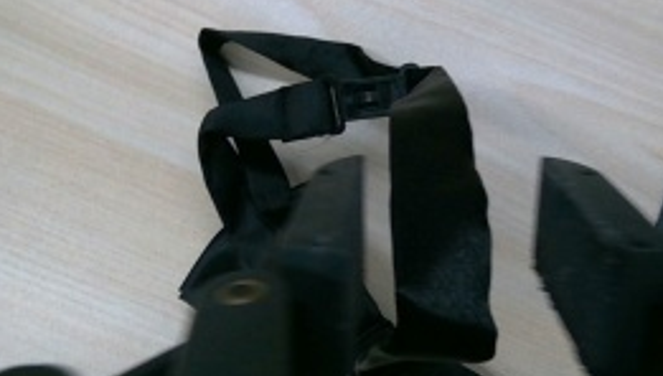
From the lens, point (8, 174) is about 187 millimetres away.
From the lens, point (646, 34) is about 172 millimetres away.
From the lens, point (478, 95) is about 175 millimetres away.
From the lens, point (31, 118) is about 188 millimetres away.
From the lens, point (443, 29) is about 179 millimetres away.
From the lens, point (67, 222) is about 183 millimetres away.
